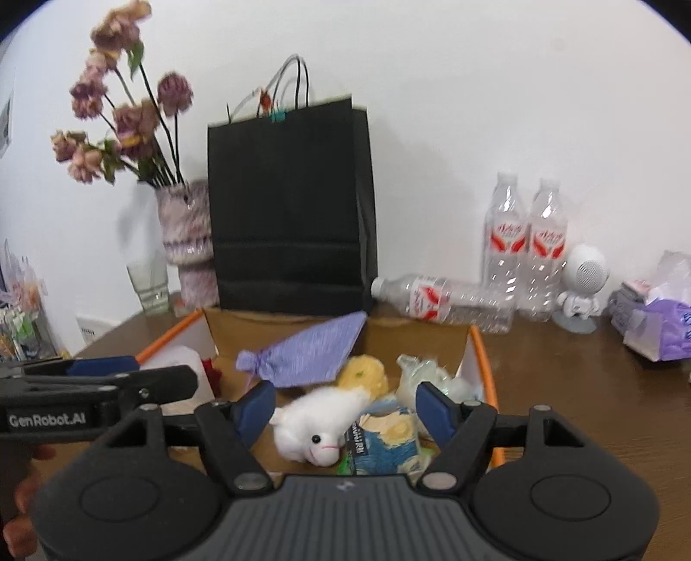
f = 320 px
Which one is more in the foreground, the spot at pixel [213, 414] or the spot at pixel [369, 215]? The spot at pixel [213, 414].
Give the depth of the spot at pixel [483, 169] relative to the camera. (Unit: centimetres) Around 43.8 cm.
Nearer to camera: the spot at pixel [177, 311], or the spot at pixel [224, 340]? The spot at pixel [224, 340].
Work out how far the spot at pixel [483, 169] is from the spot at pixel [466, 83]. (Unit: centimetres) Around 14.7 cm.
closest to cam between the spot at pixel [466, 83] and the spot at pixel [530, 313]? The spot at pixel [466, 83].
